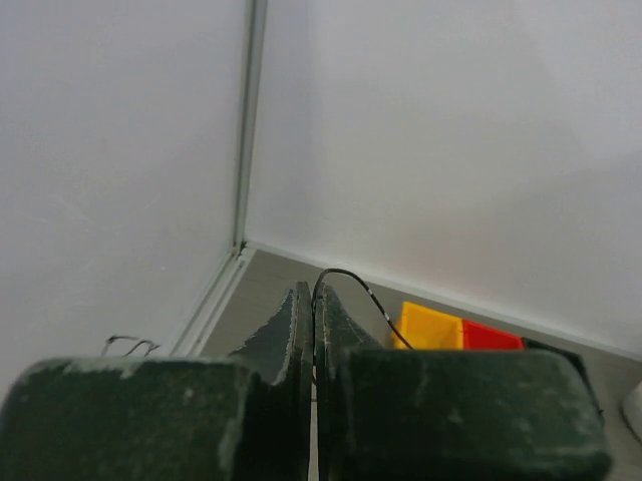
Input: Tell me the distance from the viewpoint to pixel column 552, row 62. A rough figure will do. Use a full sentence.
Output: Relative to the camera, pixel column 552, row 62 sits at a depth of 61cm.
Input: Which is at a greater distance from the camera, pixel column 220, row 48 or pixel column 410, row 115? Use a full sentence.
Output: Between pixel column 220, row 48 and pixel column 410, row 115, the one lying at greater depth is pixel column 410, row 115.
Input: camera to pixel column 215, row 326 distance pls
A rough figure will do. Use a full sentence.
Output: The z-distance from the camera to pixel column 215, row 326 is 74cm.
